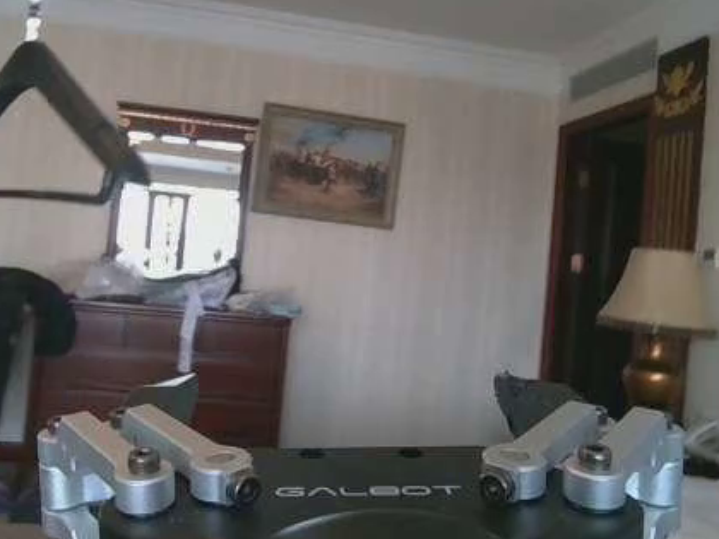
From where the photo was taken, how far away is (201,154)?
357.1cm

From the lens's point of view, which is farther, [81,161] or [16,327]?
[81,161]

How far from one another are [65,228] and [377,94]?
73.78 inches

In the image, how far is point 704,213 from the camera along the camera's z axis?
291.6cm

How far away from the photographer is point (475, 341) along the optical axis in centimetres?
402.6

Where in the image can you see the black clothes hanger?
(45, 108)

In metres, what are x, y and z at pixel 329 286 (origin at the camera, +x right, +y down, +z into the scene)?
(-0.173, 0.094, 3.810)

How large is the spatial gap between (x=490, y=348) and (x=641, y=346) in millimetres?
1260

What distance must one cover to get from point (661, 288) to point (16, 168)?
3.086 metres

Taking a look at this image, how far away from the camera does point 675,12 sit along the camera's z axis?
316.4 centimetres

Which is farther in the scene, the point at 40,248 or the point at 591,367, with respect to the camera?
the point at 591,367

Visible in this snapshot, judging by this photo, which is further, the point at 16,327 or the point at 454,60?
the point at 454,60

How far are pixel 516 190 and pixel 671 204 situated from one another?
3.628 feet

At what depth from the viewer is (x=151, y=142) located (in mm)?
3503

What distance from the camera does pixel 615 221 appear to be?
154.97 inches

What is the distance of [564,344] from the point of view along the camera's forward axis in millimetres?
3996

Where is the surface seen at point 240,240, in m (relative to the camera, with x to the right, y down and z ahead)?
(-0.651, -0.159, 3.644)

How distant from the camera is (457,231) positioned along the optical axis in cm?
398.9
